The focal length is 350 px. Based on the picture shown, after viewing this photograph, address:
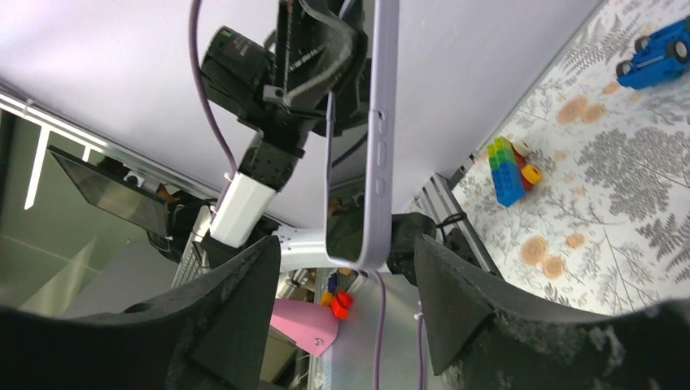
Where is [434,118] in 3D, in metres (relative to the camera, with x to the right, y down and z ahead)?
(0.180, -0.170, 0.740)

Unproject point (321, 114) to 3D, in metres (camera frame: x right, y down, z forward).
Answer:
(-0.019, -0.061, 0.257)

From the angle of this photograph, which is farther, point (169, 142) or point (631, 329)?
point (169, 142)

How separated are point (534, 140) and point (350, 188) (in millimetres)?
487

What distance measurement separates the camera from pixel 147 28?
2.130 feet

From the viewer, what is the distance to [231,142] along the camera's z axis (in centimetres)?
75.8

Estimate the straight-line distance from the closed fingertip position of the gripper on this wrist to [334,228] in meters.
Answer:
0.040

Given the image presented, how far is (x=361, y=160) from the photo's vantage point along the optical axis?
0.157m

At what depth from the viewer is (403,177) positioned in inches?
31.80

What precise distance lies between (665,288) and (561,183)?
184 mm

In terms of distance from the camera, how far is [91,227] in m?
2.782

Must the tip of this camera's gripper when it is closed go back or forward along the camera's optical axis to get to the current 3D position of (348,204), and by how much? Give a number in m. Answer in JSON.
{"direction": "forward", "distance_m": 0.019}

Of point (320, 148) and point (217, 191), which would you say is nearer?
point (320, 148)

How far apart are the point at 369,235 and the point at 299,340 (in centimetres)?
81.0

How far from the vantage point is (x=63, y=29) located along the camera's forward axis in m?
0.648

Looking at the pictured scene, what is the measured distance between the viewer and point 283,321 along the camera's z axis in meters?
0.841

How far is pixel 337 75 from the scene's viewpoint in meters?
0.198

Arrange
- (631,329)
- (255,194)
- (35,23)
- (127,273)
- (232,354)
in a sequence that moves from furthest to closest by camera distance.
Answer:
(127,273) > (35,23) > (255,194) > (232,354) > (631,329)

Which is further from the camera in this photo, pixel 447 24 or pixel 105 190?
pixel 105 190

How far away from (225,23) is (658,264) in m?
0.720

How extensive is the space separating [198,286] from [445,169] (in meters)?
0.760

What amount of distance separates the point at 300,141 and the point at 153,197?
422 mm

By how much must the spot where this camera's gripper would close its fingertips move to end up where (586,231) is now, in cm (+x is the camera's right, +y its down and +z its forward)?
(27.1, 1.9, 24.8)

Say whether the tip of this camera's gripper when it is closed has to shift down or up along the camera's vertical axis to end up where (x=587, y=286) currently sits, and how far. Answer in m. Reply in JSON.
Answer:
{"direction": "down", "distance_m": 0.074}

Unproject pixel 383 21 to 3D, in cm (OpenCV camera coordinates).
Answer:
(1.5, -7.8, 15.3)

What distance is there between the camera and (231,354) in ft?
0.291

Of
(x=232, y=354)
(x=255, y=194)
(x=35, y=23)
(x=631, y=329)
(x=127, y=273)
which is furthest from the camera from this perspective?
(x=127, y=273)
